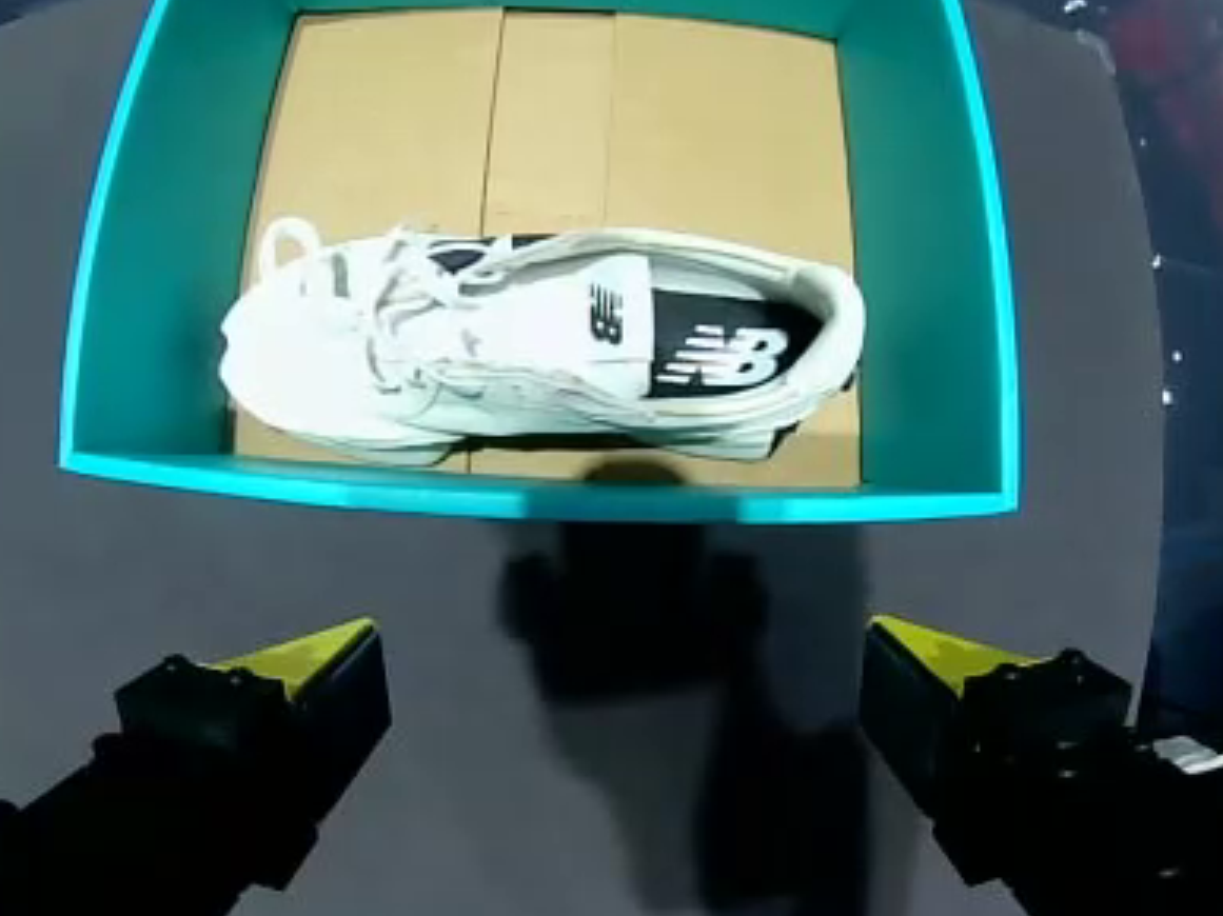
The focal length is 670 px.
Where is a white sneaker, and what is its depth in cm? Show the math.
Location: (402, 345)
Endpoints: (539, 433), (545, 237)
Size in pixels = sqrt((545 - 539)^2 + (433 - 237)^2) = 196 px
Real size ≈ 7.5 cm
Depth = focal length * real size / size in pixels = 670 * 7.5 / 196 = 25.6 cm
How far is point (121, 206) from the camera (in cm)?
21.7
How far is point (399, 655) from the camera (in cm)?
32.8
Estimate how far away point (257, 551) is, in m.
0.328
